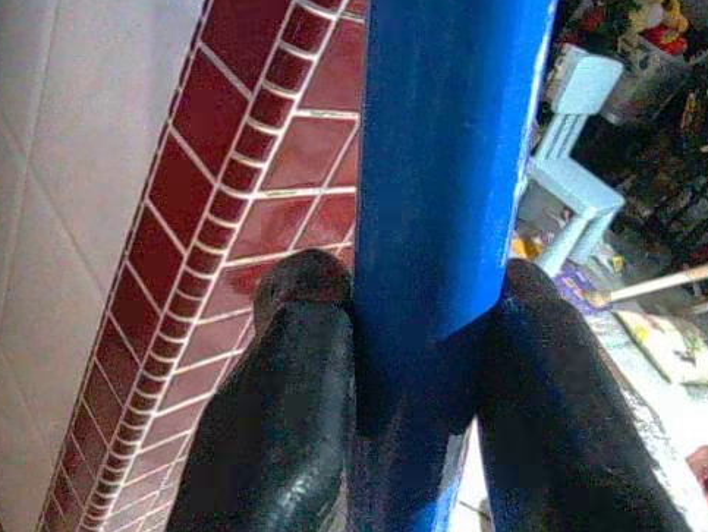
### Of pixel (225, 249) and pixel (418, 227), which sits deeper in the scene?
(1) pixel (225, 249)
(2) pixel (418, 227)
(1)

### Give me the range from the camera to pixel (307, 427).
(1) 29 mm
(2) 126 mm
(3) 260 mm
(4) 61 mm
(4)

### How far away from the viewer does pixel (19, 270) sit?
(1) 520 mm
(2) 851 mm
(1)

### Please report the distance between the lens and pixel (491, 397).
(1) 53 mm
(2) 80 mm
(2)

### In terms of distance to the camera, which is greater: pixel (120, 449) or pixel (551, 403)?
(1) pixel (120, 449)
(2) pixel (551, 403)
(1)

